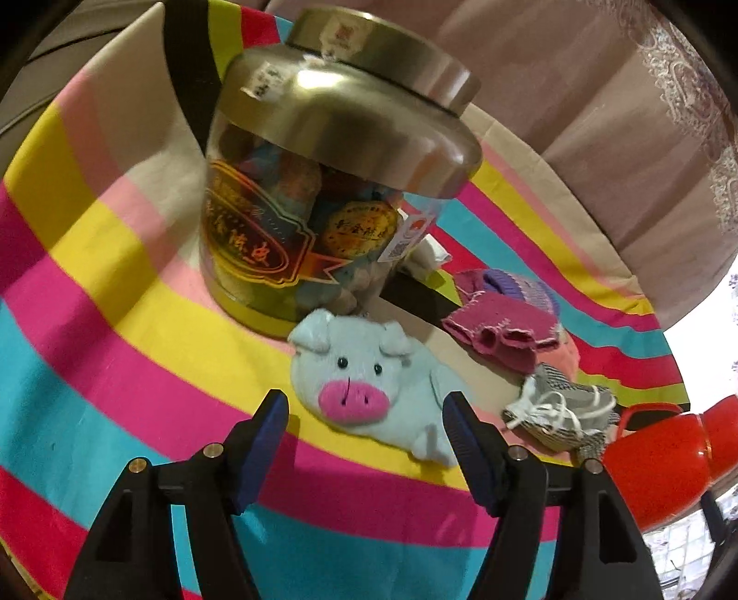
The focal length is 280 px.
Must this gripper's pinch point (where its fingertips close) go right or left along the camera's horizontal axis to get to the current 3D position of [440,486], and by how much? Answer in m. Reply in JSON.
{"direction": "right", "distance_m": 0.049}

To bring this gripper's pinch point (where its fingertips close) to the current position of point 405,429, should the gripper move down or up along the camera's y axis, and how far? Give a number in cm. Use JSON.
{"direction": "down", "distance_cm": 3.0}

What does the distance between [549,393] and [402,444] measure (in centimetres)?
12.2

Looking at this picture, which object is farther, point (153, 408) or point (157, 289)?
point (157, 289)

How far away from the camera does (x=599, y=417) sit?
0.16 metres

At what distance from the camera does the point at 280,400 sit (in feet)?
0.35

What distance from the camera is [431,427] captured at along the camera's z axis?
15.6 centimetres

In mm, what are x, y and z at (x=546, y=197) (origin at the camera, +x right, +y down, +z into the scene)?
(300, -197, 367)

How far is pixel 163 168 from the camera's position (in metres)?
0.13

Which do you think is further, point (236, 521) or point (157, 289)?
point (157, 289)

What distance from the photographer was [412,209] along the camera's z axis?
10.6cm

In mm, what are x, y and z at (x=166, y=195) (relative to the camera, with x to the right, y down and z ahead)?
(-127, -79, 139)

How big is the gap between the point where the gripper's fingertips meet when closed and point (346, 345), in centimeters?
2.6

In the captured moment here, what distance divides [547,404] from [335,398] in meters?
0.16

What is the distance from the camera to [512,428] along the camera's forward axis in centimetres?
20.9

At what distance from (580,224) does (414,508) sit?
1.682 feet

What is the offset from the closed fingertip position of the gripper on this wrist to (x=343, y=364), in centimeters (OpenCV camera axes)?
(-1.0, -1.1, 1.1)

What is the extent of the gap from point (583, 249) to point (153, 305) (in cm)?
60.5

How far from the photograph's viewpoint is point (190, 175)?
0.15 m

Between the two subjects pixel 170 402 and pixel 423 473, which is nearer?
pixel 170 402

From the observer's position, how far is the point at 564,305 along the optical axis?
1.342 feet

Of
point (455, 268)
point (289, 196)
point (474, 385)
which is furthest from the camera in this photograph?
point (455, 268)

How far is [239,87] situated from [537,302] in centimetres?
31.4

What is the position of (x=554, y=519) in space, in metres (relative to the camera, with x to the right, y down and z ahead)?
(0.179, 0.190, 0.170)

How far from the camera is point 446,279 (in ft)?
0.94

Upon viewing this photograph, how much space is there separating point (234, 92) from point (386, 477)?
0.654 feet

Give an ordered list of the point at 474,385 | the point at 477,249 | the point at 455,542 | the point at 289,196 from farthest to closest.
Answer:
1. the point at 477,249
2. the point at 474,385
3. the point at 455,542
4. the point at 289,196
